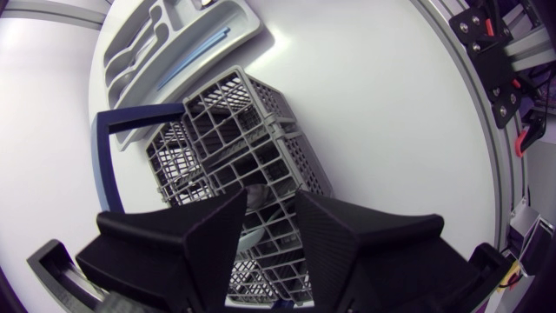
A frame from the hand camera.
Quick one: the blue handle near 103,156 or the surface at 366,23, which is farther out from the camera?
Probably the surface at 366,23.
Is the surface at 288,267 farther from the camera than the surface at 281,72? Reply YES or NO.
NO
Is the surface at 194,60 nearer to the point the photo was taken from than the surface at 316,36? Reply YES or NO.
NO
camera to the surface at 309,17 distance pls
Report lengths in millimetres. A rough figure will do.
That's 231 mm.
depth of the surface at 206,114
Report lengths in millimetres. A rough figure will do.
169 mm or so.
